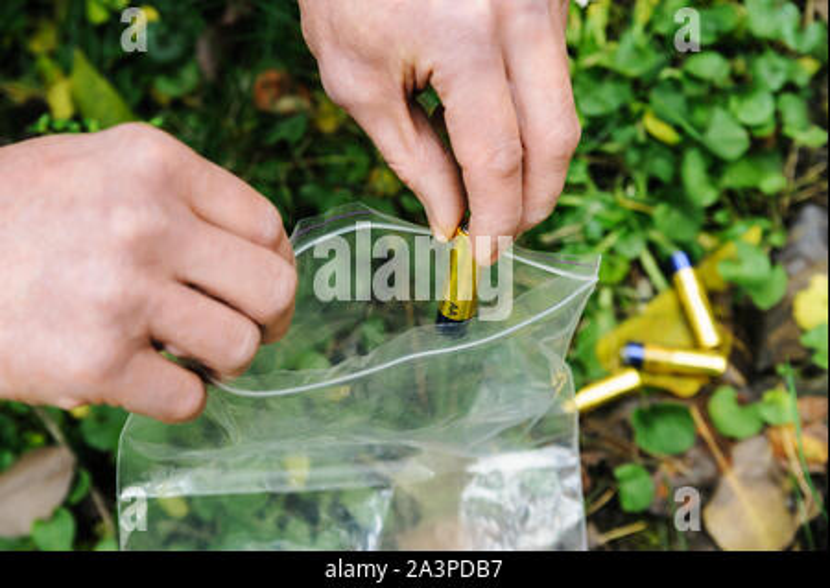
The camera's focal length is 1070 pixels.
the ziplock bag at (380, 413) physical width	187 mm
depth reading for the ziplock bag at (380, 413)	418 mm
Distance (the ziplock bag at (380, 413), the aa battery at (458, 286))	59 mm
